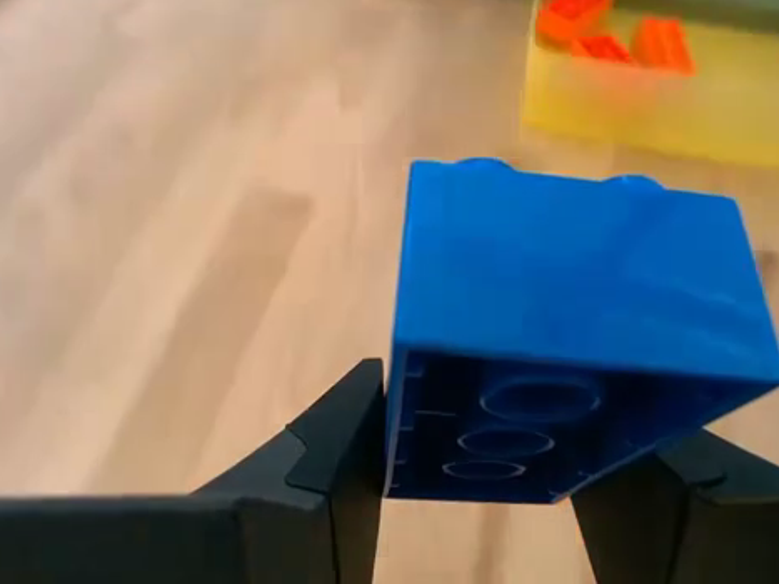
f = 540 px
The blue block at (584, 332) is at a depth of 4.9 cm.
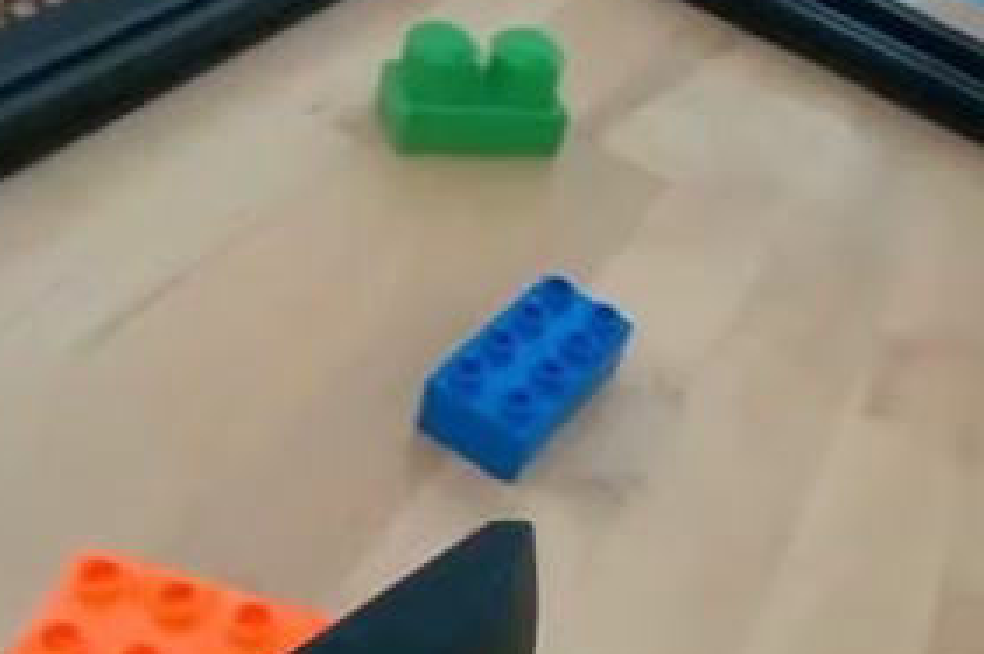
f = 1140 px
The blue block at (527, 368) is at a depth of 31.6 cm.
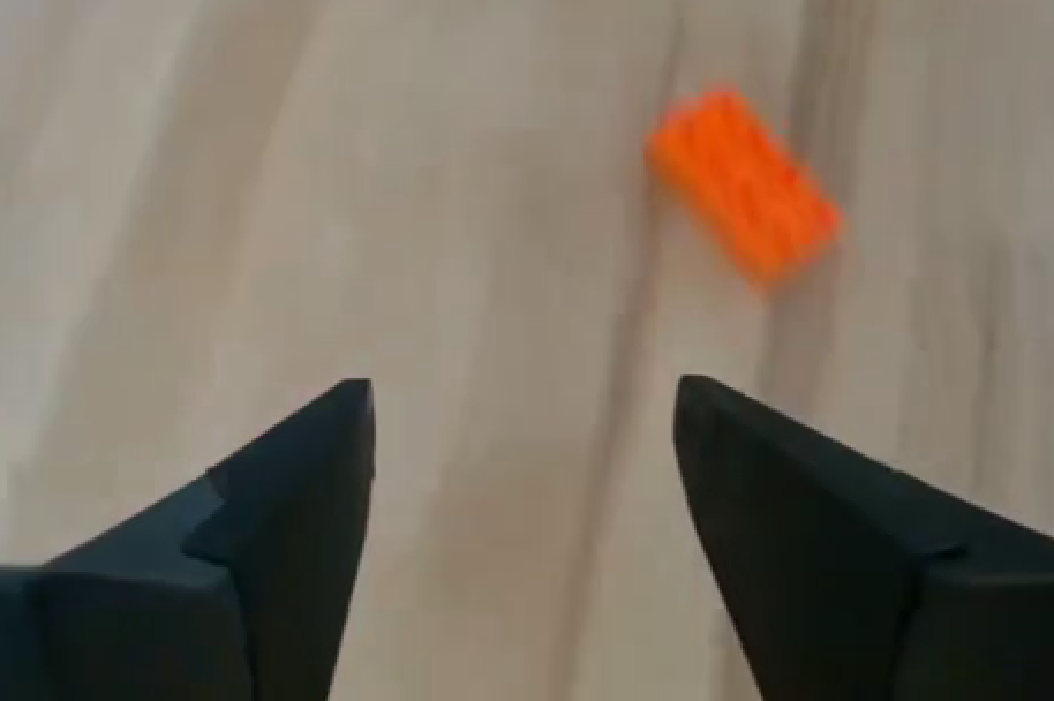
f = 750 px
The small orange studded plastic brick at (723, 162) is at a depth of 25.0 cm.
